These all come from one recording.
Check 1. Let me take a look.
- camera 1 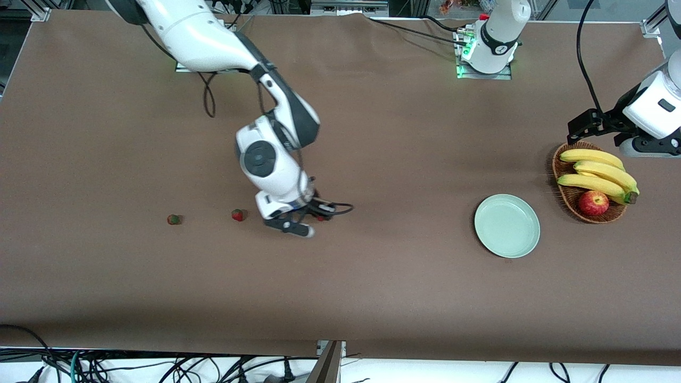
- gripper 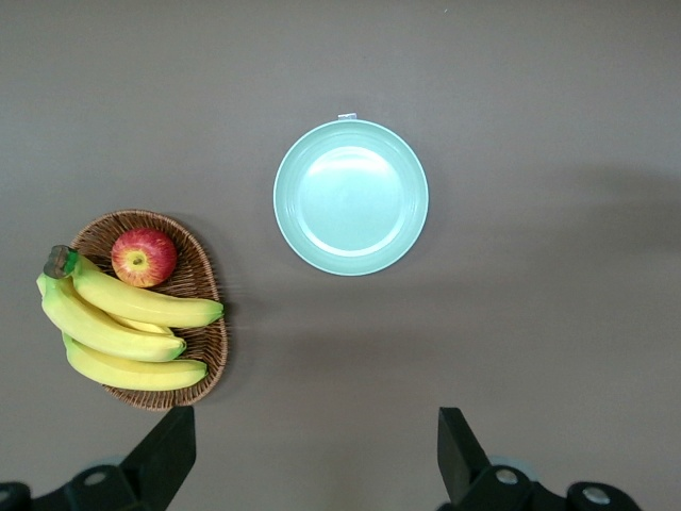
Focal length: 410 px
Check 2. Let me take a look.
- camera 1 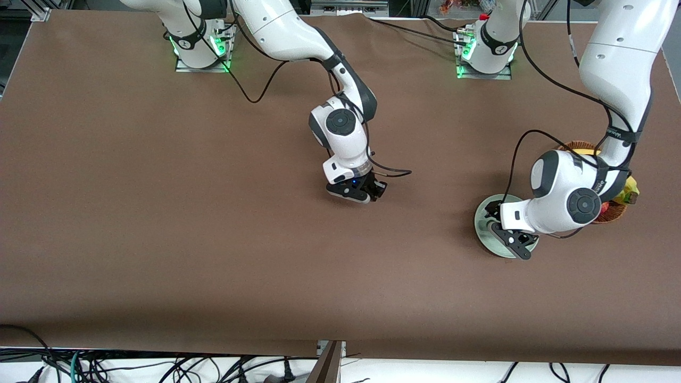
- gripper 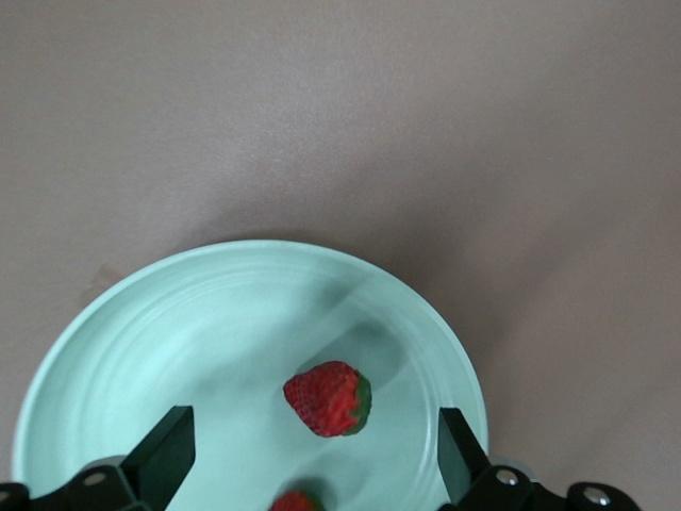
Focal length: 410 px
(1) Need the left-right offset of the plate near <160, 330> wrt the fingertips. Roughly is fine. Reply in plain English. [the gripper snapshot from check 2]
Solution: For the fingers to line up with the plate near <160, 330>, the hand should shift 3 inches to the left.
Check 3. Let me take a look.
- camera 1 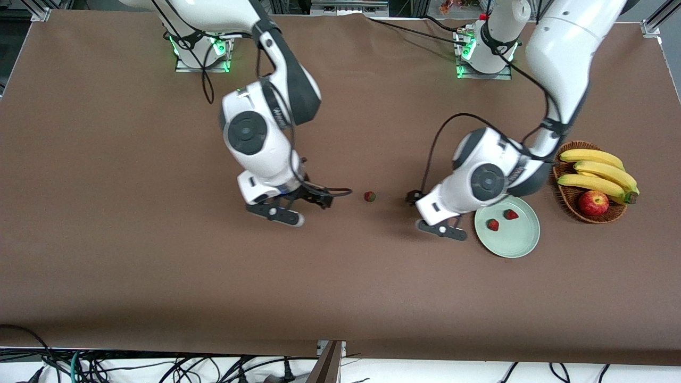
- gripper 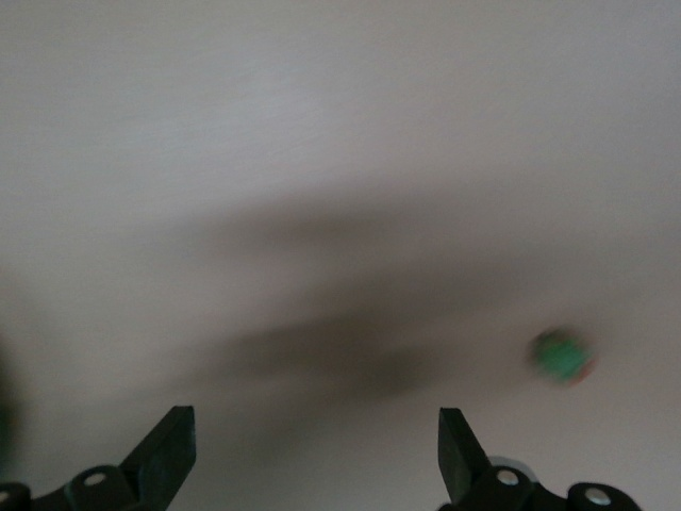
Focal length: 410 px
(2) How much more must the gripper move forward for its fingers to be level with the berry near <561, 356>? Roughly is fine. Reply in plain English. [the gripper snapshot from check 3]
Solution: Measured along the approach axis, the fingertips are short of the berry near <561, 356> by 3 inches.
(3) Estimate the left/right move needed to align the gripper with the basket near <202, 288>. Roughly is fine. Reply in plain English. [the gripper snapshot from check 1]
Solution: Relative to the jaws, the side-to-side position of the basket near <202, 288> is 7 inches to the left.
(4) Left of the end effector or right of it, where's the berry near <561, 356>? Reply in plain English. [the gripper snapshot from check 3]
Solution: Relative to my fingers, the berry near <561, 356> is on my right.
